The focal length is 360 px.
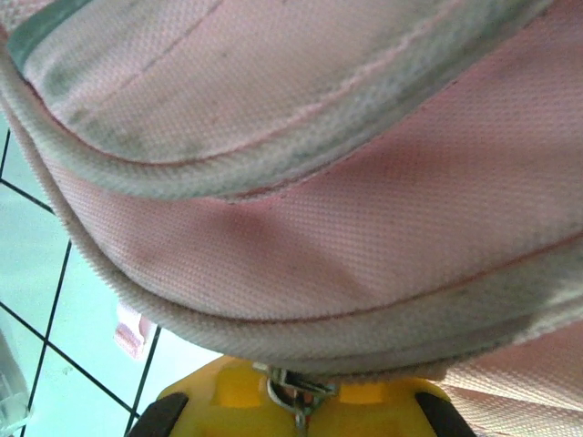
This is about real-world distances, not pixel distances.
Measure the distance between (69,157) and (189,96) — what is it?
2.7 cm

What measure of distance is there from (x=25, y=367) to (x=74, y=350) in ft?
0.215

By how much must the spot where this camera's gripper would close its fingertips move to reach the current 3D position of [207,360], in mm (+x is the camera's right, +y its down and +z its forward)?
(-53, 50, 126)

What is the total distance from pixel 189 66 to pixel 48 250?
0.904ft

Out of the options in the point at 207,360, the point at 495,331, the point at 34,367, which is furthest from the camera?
the point at 34,367

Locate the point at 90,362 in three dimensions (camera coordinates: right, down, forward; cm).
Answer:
(-14.8, 10.4, 26.3)

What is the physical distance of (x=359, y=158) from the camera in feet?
0.205

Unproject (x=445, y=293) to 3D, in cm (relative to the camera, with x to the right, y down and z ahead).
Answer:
(2.3, 1.0, 5.2)

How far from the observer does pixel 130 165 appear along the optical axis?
0.066m

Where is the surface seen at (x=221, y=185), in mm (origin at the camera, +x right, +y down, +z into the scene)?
(-12, -6, 62)

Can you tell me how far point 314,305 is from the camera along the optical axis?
57 mm

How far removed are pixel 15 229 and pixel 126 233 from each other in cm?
29.7

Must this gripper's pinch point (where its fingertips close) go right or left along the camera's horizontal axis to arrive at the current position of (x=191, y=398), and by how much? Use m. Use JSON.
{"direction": "left", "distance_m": 0.019}

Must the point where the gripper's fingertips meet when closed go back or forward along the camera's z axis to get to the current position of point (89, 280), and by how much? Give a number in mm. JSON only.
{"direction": "forward", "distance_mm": 168}

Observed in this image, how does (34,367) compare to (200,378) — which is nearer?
(200,378)

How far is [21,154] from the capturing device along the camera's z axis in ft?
0.944

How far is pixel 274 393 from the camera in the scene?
0.063m

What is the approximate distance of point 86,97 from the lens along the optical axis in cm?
7.1

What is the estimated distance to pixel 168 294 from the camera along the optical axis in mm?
66

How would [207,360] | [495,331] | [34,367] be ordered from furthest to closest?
[34,367] > [207,360] > [495,331]

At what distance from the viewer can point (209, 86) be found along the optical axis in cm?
6.5

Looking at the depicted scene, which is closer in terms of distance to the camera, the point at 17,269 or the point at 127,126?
the point at 127,126

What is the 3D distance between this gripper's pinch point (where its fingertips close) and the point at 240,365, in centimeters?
2.4

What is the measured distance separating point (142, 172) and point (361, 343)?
48 mm

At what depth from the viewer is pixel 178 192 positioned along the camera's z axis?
6.4cm

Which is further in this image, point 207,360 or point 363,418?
point 207,360

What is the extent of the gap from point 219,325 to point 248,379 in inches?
0.66
